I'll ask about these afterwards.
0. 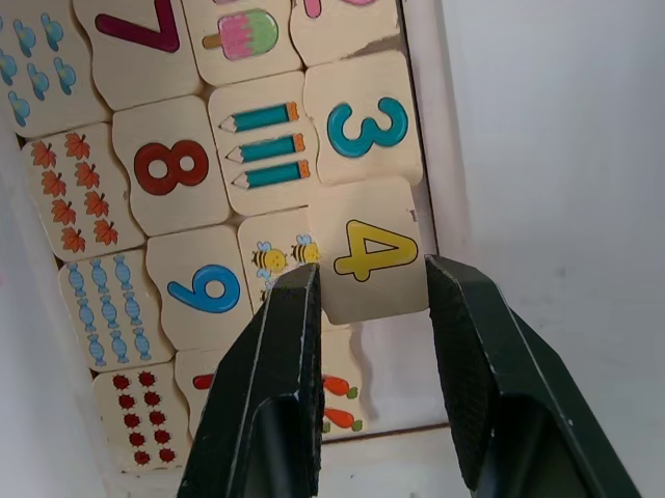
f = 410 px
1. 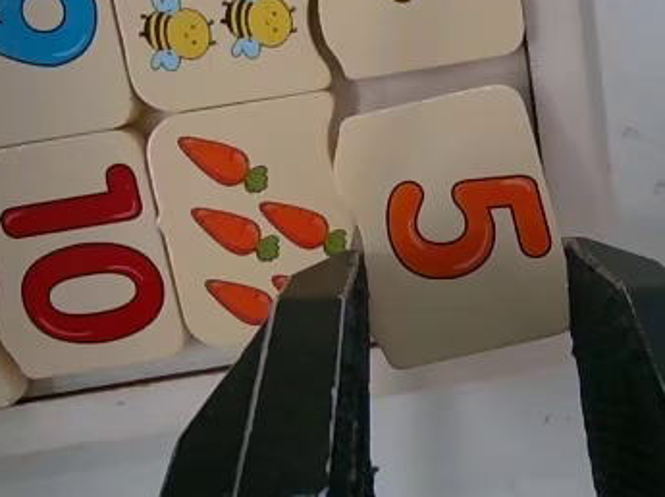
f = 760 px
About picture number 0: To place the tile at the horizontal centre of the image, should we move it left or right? right
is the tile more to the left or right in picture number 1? right
